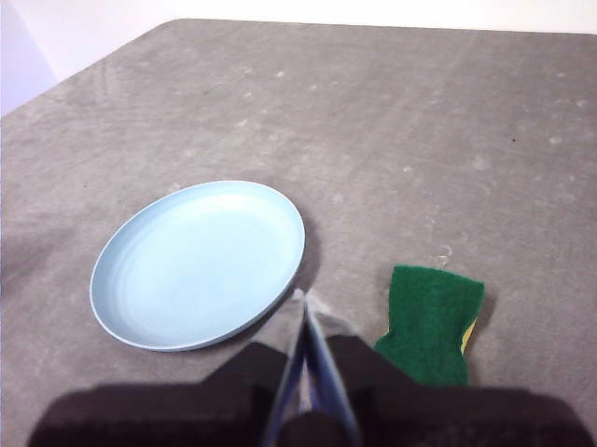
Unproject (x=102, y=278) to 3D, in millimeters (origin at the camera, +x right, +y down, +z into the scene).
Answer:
(-190, 53, 395)

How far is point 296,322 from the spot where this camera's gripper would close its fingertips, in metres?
0.026

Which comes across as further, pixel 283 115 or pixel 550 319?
pixel 283 115

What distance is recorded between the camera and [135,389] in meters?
0.057

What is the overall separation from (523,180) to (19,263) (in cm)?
54.1

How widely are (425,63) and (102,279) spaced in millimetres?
527

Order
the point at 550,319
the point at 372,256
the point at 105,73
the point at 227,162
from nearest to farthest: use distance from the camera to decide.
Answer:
the point at 550,319, the point at 372,256, the point at 227,162, the point at 105,73

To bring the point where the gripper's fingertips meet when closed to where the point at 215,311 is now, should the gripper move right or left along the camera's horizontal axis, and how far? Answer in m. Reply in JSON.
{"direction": "left", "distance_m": 0.079}

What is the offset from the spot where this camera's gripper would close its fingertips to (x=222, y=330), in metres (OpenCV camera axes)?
(-0.069, 0.064, 0.215)

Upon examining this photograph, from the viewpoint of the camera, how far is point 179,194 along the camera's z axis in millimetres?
465

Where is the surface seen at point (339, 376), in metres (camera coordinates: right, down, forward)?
(0.006, 0.030, 0.082)

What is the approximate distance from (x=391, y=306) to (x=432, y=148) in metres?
0.238

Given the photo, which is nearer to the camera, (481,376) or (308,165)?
(481,376)

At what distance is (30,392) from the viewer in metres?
0.346

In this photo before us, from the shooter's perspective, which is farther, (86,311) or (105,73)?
(105,73)

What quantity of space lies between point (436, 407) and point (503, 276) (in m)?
0.329

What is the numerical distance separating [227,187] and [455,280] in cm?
26.1

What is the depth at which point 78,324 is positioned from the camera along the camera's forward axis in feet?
1.273

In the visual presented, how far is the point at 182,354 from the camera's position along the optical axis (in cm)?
34.7

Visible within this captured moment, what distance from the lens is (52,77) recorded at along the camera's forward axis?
1.111m

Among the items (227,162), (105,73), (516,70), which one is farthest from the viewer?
(105,73)

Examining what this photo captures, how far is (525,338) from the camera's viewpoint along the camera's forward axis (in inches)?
12.16

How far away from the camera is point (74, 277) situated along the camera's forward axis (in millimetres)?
433

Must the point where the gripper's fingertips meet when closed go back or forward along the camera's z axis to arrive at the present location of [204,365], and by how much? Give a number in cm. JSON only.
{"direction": "forward", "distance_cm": 20.3}

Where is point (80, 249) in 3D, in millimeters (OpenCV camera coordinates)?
(-246, 29, 463)

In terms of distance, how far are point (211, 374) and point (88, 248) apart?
43.5cm

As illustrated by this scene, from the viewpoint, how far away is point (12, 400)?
34.2cm
